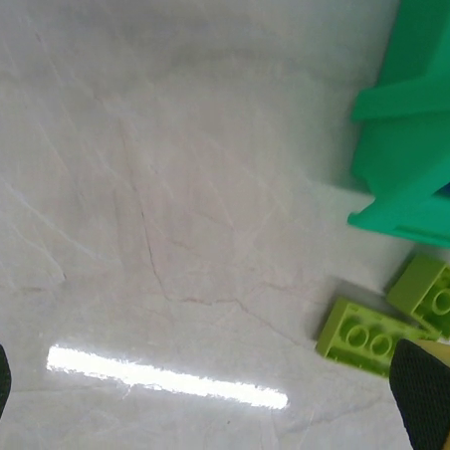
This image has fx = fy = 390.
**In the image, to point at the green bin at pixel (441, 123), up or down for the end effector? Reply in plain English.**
It has to go up to point at the green bin at pixel (441, 123).

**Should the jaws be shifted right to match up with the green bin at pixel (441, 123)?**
Yes

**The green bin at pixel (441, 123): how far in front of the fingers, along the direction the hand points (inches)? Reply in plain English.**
2.8 inches in the pointing direction.

